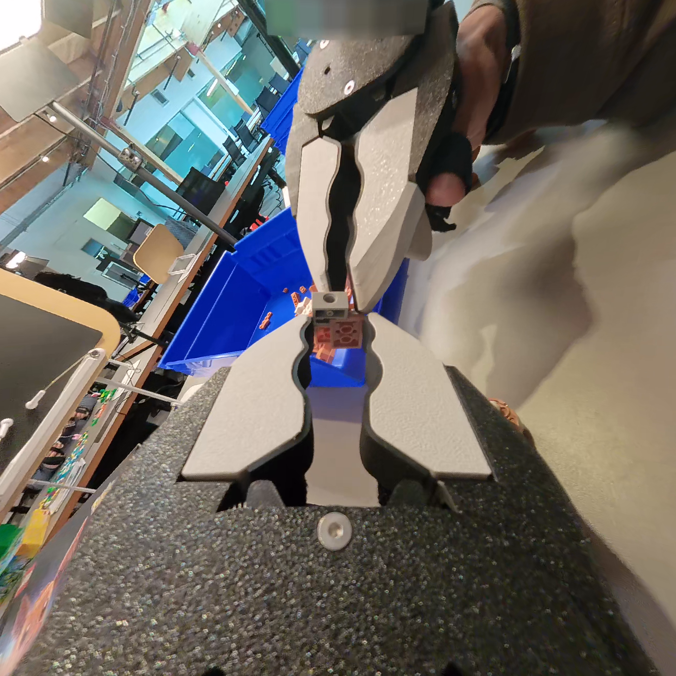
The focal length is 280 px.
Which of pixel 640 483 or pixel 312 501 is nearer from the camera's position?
pixel 640 483

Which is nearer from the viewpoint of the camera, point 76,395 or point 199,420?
point 199,420

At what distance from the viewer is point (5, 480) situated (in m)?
0.328

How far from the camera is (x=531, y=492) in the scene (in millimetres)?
59

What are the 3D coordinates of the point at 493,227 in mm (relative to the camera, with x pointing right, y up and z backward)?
(141, 100, -258)

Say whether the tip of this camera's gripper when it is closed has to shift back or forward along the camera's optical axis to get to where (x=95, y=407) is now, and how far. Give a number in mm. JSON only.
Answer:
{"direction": "forward", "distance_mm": 1584}

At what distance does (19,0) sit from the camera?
470 mm

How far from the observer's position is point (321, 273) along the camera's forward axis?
138mm

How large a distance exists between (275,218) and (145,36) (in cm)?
728.0

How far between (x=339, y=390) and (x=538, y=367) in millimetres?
166

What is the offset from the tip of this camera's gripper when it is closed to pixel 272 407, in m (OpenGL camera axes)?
(-0.017, -0.029, 0.066)

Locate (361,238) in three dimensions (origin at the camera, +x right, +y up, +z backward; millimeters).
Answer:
(10, 43, -123)

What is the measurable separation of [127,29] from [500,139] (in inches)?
277.09

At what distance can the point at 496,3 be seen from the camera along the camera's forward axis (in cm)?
15.5

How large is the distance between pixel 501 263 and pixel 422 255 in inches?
4.74

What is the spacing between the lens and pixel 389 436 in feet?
0.232

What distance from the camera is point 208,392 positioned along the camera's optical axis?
8.4 centimetres

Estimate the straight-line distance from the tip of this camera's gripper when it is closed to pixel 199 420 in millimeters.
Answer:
84

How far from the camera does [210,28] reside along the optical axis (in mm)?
4922

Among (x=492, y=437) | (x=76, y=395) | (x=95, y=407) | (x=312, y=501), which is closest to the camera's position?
(x=492, y=437)

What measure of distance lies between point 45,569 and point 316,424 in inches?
15.38

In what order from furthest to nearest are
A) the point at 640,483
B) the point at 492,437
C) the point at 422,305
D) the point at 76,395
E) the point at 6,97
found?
the point at 6,97
the point at 76,395
the point at 422,305
the point at 640,483
the point at 492,437

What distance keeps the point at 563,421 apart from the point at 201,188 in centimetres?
356.2

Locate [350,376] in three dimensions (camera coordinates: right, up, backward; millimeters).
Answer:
(10, -31, -232)

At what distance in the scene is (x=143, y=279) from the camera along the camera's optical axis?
11.968ft

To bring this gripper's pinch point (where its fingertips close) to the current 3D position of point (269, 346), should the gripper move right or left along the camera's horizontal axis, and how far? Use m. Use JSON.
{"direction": "left", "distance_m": 0.024}

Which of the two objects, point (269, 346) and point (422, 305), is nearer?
point (269, 346)
